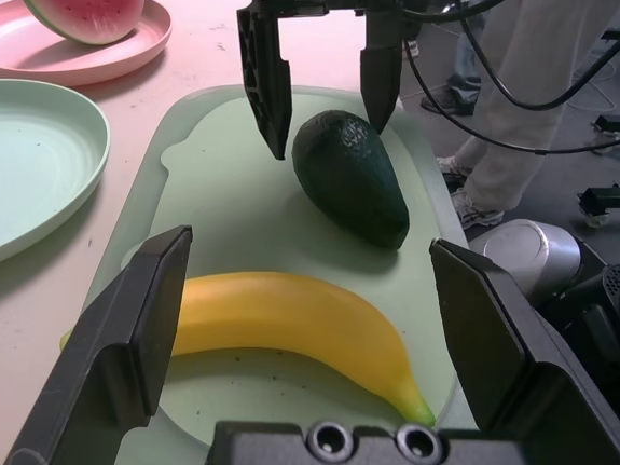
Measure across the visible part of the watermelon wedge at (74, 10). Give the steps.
Physical size ≈ 11.2 cm
Edges: (35, 16), (143, 2)
Apparent size = √((143 - 35)² + (16 - 2)²) = 109 px
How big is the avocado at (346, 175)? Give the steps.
Physical size ≈ 9.4 cm
Edges: (319, 113), (378, 246)
Apparent size = √((378 - 319)² + (246 - 113)²) = 145 px
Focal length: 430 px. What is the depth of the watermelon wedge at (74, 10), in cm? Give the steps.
Distance from the camera = focal length · physical size / apparent size = 430 · 11.2 / 109 = 44.2 cm
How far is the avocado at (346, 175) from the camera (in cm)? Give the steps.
Distance from the camera = focal length · physical size / apparent size = 430 · 9.4 / 145 = 27.9 cm
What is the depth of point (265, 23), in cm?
21.1
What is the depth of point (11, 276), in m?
0.245
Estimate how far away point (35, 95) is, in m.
0.342
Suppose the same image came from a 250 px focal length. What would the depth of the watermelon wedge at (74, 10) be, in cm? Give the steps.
Distance from the camera = focal length · physical size / apparent size = 250 · 11.2 / 109 = 25.7 cm
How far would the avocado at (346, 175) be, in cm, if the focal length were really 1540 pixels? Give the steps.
Distance from the camera = focal length · physical size / apparent size = 1540 · 9.4 / 145 = 99.8 cm
